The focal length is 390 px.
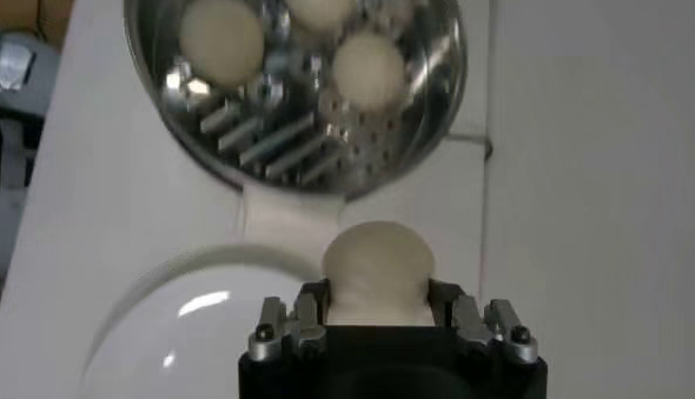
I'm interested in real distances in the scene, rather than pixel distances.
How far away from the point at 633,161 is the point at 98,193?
2.780 feet

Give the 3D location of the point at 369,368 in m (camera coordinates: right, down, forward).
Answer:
(0.008, 0.061, 0.138)

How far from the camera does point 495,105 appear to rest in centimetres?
62.0

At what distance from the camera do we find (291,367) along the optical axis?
14.0 cm

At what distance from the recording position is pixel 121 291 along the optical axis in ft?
1.50

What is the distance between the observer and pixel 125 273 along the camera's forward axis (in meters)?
0.46

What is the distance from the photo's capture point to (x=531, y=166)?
2.043 feet

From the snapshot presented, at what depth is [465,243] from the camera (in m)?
0.58

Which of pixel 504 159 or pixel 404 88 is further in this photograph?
pixel 504 159

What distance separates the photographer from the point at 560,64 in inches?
26.17

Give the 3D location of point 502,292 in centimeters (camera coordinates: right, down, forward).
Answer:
(23.6, 14.2, 57.9)

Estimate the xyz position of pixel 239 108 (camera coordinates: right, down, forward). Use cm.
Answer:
(-10.5, -8.8, 38.0)

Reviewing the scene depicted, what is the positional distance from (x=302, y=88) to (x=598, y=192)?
554 mm

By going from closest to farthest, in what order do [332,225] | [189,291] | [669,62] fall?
[189,291] < [332,225] < [669,62]

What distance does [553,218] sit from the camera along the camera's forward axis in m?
0.62

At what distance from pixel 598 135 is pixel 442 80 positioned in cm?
46.5

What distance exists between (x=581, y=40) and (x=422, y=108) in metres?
0.50

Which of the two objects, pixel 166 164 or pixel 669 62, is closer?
pixel 166 164

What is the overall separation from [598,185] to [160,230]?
691 millimetres

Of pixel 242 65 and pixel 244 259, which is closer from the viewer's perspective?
pixel 242 65

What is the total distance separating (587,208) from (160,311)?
0.66 metres

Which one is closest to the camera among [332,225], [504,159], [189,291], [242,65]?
[242,65]

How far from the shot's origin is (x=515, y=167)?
0.61m
